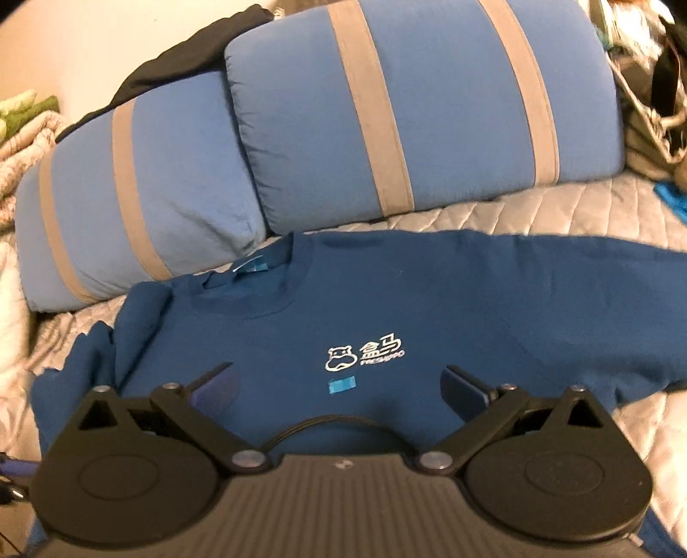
Tell me if the dark cloth at (171, 64) is farther away than the pale quilted cover at (558, 214). (yes/no) Answer: yes
Between pixel (306, 185) and the pale quilted cover at (558, 214), what's the distance? Answer: approximately 301 millimetres
Does pixel (306, 185) fall at a range of less than 200 millimetres from the camera? (yes/no) Answer: no
